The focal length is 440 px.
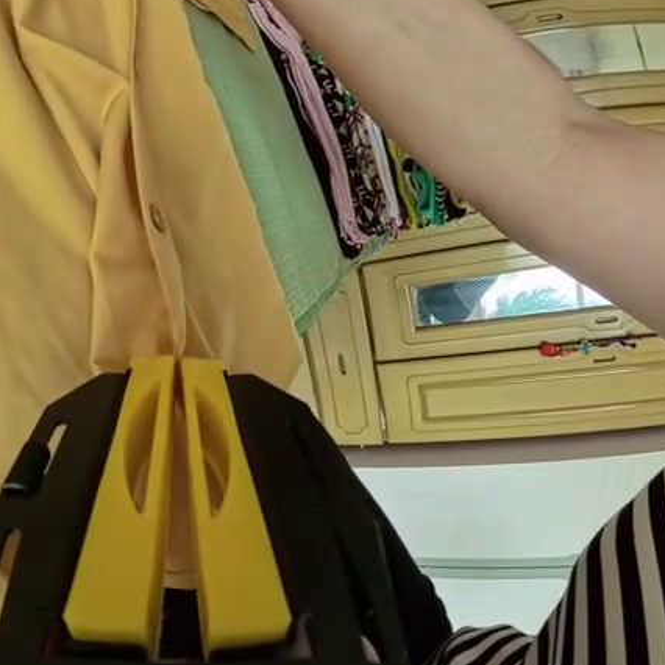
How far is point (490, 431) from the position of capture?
189.0 cm

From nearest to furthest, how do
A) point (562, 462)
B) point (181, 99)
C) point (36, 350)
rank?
point (36, 350) < point (181, 99) < point (562, 462)

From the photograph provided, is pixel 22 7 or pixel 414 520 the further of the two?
pixel 414 520

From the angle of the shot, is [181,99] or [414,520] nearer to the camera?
[181,99]

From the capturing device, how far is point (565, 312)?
165.7 cm

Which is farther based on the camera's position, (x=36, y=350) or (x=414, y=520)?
(x=414, y=520)

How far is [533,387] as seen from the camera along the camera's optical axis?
177.7 centimetres

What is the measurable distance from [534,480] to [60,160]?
6.678 ft

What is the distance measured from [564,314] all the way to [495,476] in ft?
2.346

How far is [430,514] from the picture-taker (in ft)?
6.551

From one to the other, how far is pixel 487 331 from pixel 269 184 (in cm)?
141.9

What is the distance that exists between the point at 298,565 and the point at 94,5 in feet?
1.152

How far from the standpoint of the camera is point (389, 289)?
176.0 cm

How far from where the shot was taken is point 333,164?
72.5 centimetres

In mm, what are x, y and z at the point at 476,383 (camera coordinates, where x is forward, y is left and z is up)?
(1818, -605, -195)

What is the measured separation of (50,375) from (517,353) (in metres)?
1.799

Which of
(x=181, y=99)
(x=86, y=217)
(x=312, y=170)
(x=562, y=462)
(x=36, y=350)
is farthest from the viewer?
(x=562, y=462)

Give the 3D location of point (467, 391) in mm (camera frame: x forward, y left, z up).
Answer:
(1842, -573, -230)

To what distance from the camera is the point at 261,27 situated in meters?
0.618

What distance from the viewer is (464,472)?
1854 mm

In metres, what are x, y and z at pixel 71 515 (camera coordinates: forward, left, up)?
(0.064, 0.045, -0.033)

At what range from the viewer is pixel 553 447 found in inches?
71.54

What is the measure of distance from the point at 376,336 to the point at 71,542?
5.878ft
